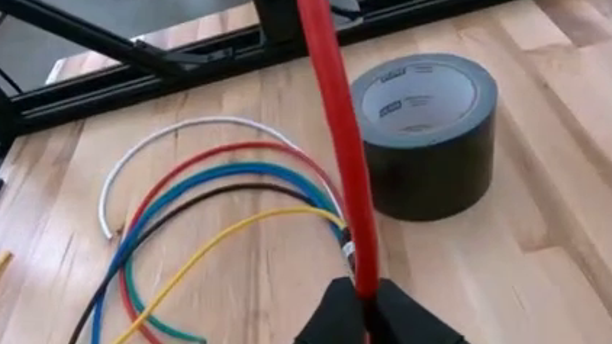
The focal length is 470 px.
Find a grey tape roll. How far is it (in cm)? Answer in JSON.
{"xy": [425, 96], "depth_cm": 35.4}
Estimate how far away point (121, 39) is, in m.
0.51
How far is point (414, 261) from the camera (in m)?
0.33
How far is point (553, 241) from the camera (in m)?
0.31
